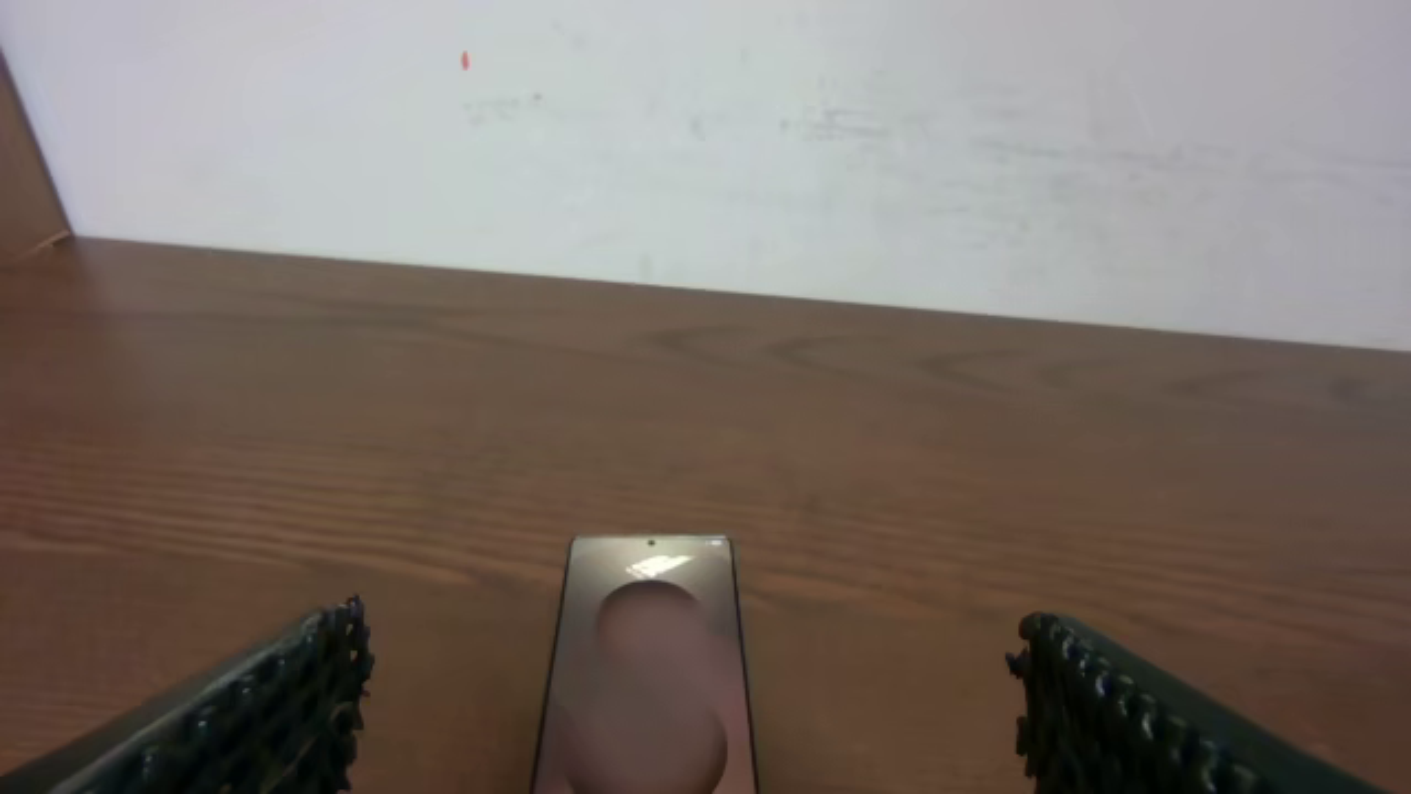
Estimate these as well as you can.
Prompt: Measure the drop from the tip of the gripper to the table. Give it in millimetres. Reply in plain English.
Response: I'd estimate 165 millimetres.

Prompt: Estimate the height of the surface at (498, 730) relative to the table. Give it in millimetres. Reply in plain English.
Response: Its height is 0 millimetres.

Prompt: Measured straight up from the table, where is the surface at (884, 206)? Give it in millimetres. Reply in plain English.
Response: It's 84 millimetres up.

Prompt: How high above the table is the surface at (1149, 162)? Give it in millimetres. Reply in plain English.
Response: It's 136 millimetres up.

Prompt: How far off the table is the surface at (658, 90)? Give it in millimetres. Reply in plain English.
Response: It's 154 millimetres up.

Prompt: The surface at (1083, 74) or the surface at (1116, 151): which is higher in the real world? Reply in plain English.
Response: The surface at (1083, 74) is higher.

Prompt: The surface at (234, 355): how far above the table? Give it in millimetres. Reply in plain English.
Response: Its height is 0 millimetres.

